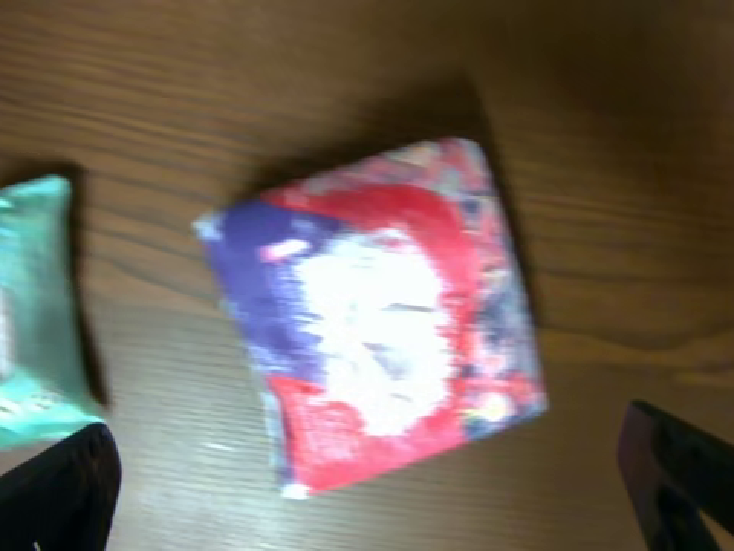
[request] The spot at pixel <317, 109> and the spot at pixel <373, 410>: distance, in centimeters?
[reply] 14.7
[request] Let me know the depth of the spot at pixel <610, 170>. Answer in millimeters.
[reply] 260
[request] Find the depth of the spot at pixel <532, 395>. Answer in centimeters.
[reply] 22.6
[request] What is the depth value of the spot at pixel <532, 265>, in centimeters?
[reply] 26.4
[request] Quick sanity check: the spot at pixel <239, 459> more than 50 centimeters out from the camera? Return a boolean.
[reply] false
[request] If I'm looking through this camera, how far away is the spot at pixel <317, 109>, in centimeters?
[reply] 24.7
